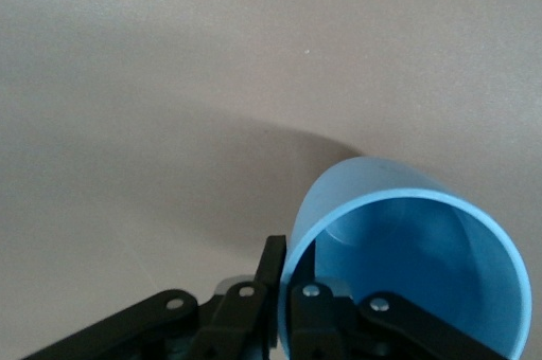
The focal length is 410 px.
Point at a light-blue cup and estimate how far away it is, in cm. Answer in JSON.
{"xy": [418, 266], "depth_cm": 19.1}
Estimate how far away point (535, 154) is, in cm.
22.4
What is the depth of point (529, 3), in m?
0.212
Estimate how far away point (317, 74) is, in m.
0.216
